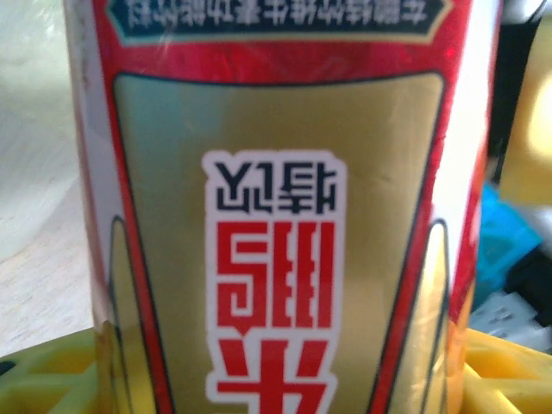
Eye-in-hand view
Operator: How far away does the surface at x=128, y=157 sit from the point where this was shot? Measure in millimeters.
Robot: 52
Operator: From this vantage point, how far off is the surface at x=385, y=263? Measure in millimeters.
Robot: 52
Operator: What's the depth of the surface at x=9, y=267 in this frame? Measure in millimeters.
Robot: 387
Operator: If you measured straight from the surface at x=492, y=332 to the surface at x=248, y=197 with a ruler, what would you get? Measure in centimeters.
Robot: 43.3
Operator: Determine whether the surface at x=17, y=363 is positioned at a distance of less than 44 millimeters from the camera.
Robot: No.
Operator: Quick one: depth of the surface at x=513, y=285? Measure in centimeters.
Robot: 38.4
